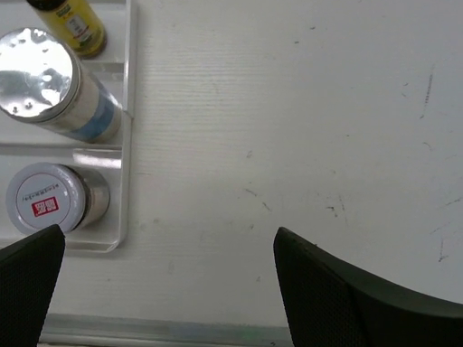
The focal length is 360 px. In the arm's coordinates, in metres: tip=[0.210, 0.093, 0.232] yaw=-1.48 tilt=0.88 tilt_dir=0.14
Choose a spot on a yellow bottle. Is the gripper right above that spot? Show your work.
Yellow bottle: at (57, 0)
Going straight down, the gripper lands at: (189, 210)
Error right in the image: about -0.094 m
Error up in the image: about 0.161 m
Image right, in the arm's axes = (cos(yaw), sin(yaw)) = (cos(-1.48), sin(-1.48)) = (0.091, -0.996)
Image up, in the arm's axes = (-sin(yaw), cos(yaw)) = (0.996, 0.091)
Move = error right * image right + error up * image up = -0.094 * (0.091, -0.996) + 0.161 * (0.996, 0.091) = (0.152, 0.108) m
Goal = tip + move = (0.210, 0.093) + (0.152, 0.108) = (0.362, 0.201) m
Distance to move = sqrt(0.152^2 + 0.108^2) = 0.186 m
Lined up (within 0.02 m)? 0.186 >= 0.02, so no
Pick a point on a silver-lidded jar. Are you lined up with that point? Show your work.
Silver-lidded jar: at (39, 82)
Going straight down, the gripper lands at: (189, 210)
Error right in the image: about -0.087 m
Error up in the image: about 0.087 m
Image right, in the arm's axes = (cos(yaw), sin(yaw)) = (cos(-1.48), sin(-1.48)) = (0.091, -0.996)
Image up, in the arm's axes = (-sin(yaw), cos(yaw)) = (0.996, 0.091)
Move = error right * image right + error up * image up = -0.087 * (0.091, -0.996) + 0.087 * (0.996, 0.091) = (0.079, 0.095) m
Goal = tip + move = (0.210, 0.093) + (0.079, 0.095) = (0.289, 0.188) m
Distance to move = sqrt(0.079^2 + 0.095^2) = 0.124 m
Lined up (within 0.02 m)? 0.124 >= 0.02, so no
